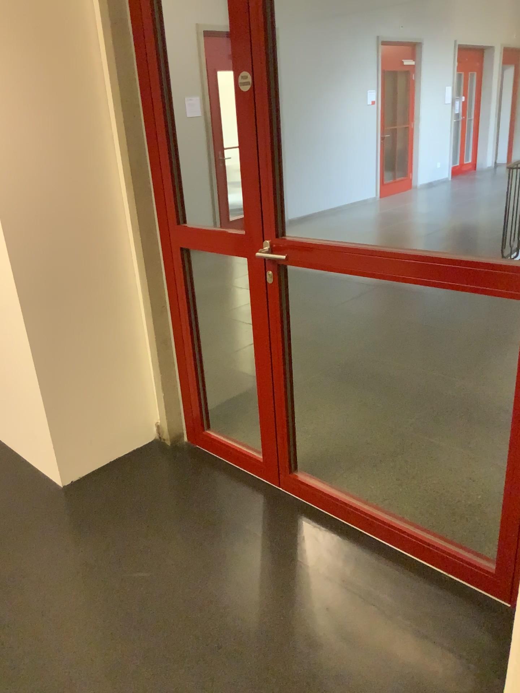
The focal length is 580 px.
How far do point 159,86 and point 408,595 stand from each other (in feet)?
6.93

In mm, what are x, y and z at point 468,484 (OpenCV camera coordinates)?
(879, 611, 2410)

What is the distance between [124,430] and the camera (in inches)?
110

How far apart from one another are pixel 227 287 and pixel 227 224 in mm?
488

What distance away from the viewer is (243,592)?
1.94m

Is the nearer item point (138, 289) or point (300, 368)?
point (138, 289)

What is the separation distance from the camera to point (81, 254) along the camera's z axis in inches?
95.4

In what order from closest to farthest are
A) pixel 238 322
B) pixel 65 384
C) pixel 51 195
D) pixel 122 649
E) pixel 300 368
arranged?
pixel 122 649 → pixel 51 195 → pixel 65 384 → pixel 238 322 → pixel 300 368

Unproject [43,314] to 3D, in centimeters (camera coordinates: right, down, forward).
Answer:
(-88, -10, 234)

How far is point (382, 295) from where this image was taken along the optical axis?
15.8 ft

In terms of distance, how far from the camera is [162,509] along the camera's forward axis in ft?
7.86

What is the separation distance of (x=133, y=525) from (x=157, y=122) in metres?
1.64

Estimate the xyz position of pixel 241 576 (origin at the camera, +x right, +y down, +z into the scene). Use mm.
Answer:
(-62, 831, 2008)

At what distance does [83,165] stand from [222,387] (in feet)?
4.80

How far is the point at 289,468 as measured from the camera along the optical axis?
2.58m

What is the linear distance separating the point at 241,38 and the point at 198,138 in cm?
89

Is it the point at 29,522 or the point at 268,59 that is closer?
the point at 268,59

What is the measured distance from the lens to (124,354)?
2.70m

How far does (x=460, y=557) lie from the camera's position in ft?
6.28

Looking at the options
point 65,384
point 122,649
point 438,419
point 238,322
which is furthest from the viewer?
point 238,322

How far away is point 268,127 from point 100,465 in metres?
1.71

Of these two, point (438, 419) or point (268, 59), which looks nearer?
point (268, 59)

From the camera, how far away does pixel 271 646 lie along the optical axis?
1735mm
